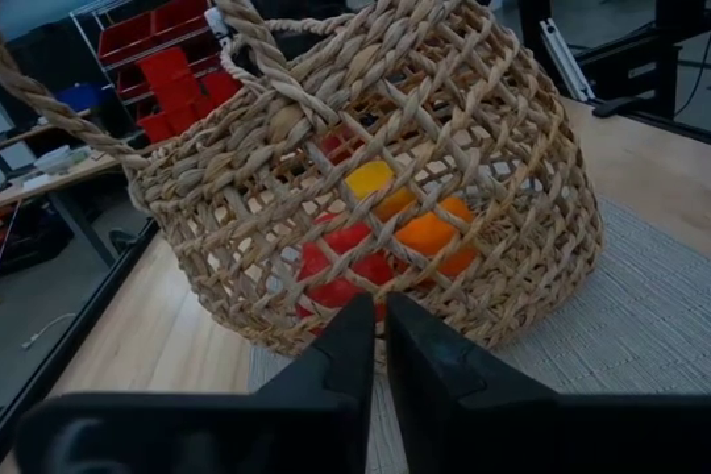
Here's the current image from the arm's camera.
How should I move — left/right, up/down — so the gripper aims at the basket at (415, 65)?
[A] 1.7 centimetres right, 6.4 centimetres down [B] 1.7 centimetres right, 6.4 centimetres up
B
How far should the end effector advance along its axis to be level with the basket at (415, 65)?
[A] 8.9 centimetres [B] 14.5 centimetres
A
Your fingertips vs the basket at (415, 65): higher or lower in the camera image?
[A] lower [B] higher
A
